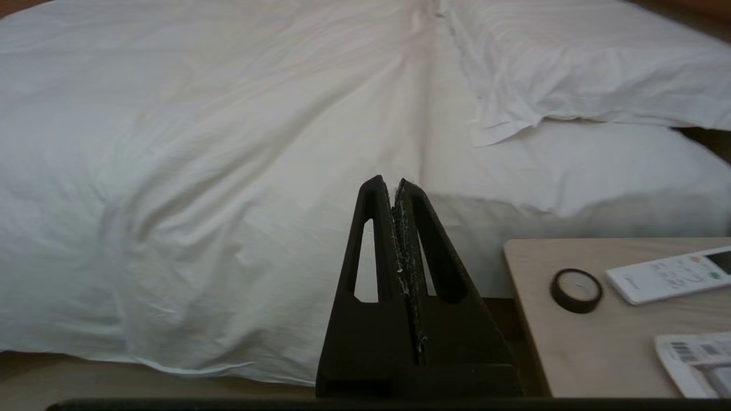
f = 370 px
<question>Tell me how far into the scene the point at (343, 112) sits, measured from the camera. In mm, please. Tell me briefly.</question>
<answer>Its depth is about 533 mm.</answer>
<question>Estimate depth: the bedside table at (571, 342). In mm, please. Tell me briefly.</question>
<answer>About 405 mm from the camera.</answer>
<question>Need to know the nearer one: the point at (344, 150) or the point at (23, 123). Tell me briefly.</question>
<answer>That's the point at (344, 150).</answer>
